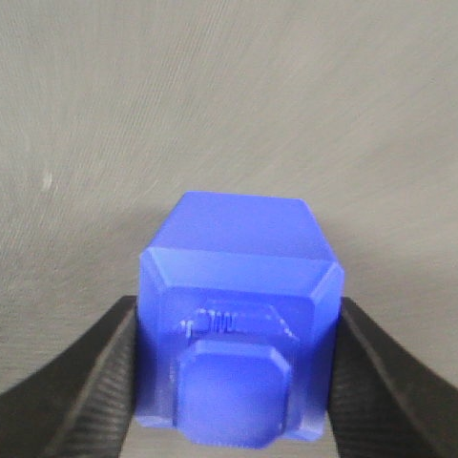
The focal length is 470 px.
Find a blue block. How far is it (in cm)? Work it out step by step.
Pixel: (242, 274)
Edges: (139, 312), (334, 328)
Size in the image = sqrt((334 - 139)^2 + (328 - 312)^2) = 196 px
Actual size: about 4.5 cm
Depth = focal length * actual size / size in the image = 470 * 4.5 / 196 = 10.8 cm
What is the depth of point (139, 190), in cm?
23.6
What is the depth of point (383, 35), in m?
0.239
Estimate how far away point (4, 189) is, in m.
0.233
